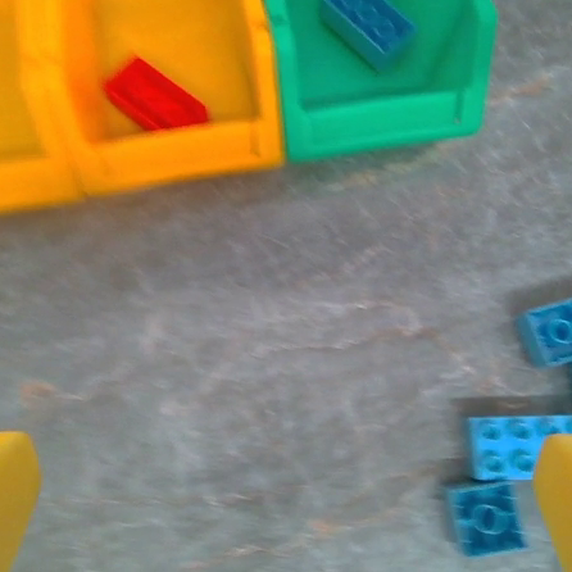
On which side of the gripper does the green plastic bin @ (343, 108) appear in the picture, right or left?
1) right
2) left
1) right
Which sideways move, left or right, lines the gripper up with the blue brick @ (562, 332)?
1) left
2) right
2) right
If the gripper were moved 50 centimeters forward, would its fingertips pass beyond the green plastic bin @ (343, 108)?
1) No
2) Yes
2) Yes
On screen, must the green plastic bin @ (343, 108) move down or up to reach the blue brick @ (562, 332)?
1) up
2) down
2) down
